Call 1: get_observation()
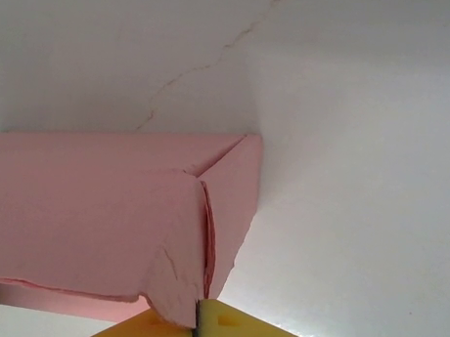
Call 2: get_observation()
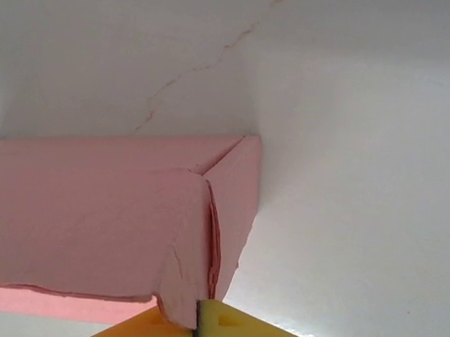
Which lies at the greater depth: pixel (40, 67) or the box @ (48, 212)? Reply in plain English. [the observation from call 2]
Of pixel (40, 67) and the box @ (48, 212), the camera is farther from pixel (40, 67).
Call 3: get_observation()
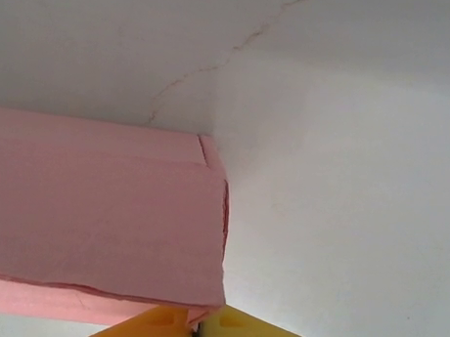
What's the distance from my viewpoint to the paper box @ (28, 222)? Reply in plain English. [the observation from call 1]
Looking through the camera, the paper box @ (28, 222) is about 0.083 meters away.
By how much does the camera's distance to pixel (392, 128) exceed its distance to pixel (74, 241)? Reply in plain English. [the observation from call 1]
Subtracting the depth of pixel (74, 241) from that of pixel (392, 128) gives 0.104 meters.
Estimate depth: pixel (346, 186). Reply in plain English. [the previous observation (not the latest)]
The estimated depth of pixel (346, 186) from the camera is 0.187 meters.
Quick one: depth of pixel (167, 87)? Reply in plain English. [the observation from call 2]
Looking through the camera, pixel (167, 87) is about 0.195 meters away.
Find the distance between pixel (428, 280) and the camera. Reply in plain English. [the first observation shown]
Looking through the camera, pixel (428, 280) is about 0.184 meters away.
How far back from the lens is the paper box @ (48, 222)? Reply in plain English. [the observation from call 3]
The distance between the lens and the paper box @ (48, 222) is 0.087 meters.
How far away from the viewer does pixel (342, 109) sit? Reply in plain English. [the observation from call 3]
Seen from the camera, pixel (342, 109) lies at a depth of 0.182 meters.
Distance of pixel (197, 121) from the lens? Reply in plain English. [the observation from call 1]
Looking through the camera, pixel (197, 121) is about 0.196 meters away.
